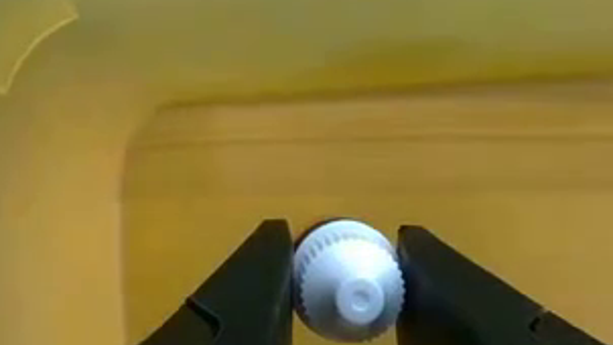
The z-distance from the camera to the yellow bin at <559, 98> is 6.1 inches.
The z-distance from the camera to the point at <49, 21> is 4.2 inches.
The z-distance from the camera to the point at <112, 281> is 5.9 inches.
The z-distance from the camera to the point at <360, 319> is 3.6 inches.
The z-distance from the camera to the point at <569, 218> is 5.9 inches.
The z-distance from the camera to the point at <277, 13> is 4.4 inches.
